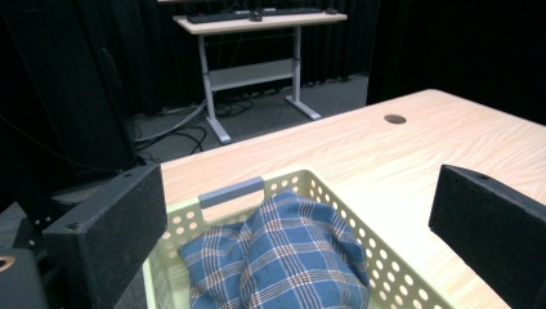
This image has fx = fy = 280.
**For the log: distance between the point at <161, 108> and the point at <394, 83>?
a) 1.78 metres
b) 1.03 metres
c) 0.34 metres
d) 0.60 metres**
a) 1.78 metres

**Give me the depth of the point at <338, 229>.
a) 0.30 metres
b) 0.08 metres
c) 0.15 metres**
a) 0.30 metres

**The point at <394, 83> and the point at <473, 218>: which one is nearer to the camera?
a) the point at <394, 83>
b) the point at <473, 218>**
b) the point at <473, 218>

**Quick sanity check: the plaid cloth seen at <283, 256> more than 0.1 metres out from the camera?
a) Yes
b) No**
a) Yes

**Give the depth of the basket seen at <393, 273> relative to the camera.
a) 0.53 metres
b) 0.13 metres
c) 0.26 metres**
c) 0.26 metres

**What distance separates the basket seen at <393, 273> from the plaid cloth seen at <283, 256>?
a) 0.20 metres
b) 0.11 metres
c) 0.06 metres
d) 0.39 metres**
b) 0.11 metres

